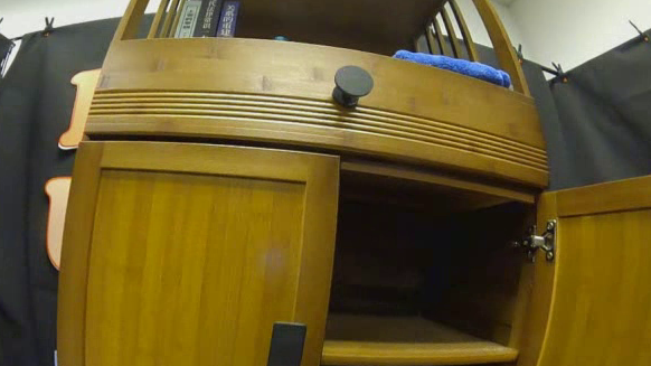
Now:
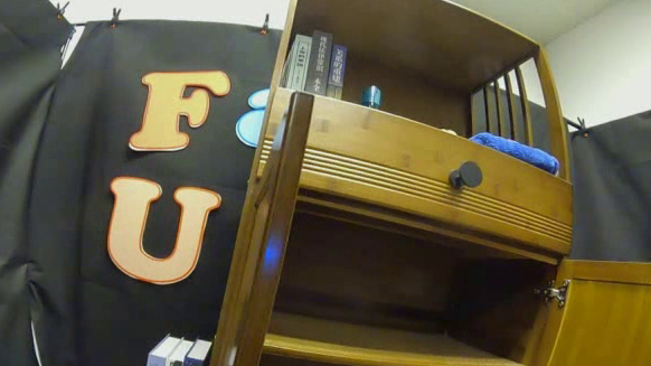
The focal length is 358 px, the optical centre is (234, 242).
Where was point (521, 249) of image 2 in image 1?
[475, 182]
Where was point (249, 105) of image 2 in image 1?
hidden
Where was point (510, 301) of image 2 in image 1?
[486, 263]
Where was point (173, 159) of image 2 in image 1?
hidden
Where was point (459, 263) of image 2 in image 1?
[425, 230]
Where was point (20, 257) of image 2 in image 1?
out of view
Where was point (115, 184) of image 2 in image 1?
[49, 185]
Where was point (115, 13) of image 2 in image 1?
[48, 22]
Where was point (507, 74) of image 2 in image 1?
[442, 10]
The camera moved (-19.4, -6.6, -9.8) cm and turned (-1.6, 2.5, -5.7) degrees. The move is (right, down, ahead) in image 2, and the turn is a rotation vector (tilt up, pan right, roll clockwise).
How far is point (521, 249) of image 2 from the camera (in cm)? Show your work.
Match in image 1: (475, 182)
Lens distortion: too large to triangulate
Depth by eye ~ 41.6 cm
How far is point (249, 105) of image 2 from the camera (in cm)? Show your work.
Match in image 1: hidden, so can't triangulate
Depth by eye ~ 95.3 cm
